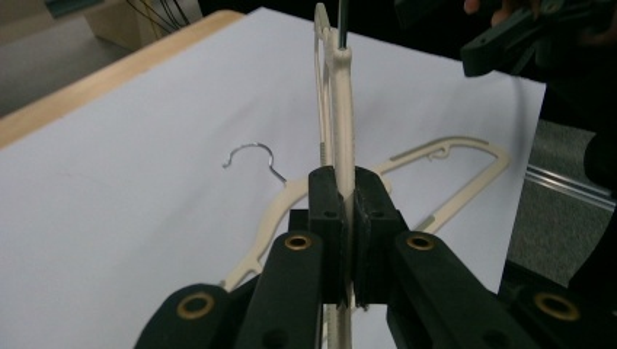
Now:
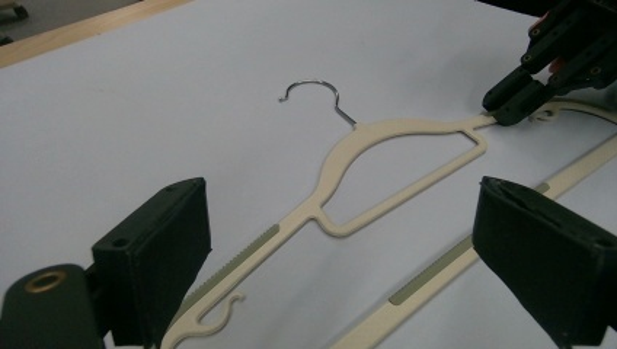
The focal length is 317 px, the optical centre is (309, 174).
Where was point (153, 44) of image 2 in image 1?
[112, 122]
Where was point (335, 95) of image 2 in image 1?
[270, 155]
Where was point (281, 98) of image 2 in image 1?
[225, 164]
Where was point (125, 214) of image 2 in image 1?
[102, 287]
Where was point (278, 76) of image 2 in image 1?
[222, 142]
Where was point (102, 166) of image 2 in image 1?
[78, 247]
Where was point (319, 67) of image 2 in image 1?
[257, 129]
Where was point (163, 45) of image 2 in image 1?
[121, 123]
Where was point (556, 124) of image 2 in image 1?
[448, 159]
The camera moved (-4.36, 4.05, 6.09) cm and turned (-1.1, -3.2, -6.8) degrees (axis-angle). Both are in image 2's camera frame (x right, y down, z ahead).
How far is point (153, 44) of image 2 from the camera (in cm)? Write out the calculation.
Same point in image 1: (112, 122)
Lens distortion: small
With the camera's turn undone = (112, 122) rotated by (1.1, 3.2, 6.8) degrees = (143, 96)
Parallax in y = 96 − 44 = 52 px
Pixels from centre = 96 − 174 = -78 px
Depth = (focal length × move down − pixels from centre × move ahead) / parallax = (317 × 4.05 − (-78) × 6.09) / 52 = (1283.85 − (-475.02)) / 52 = 1758.87 / 52 = 33.8 cm
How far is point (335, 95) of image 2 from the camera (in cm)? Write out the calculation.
Same point in image 1: (270, 155)
Lens distortion: small
With the camera's turn undone = (270, 155) rotated by (1.1, 3.2, 6.8) degrees = (291, 146)
Parallax in y = 146 − 95 = 51 px
Pixels from centre = 146 − 174 = -28 px
Depth = (focal length × move down − pixels from centre × move ahead) / parallax = (317 × 4.05 − (-28) × 6.09) / 51 = (1283.85 − (-170.52)) / 51 = 1454.37 / 51 = 28.5 cm
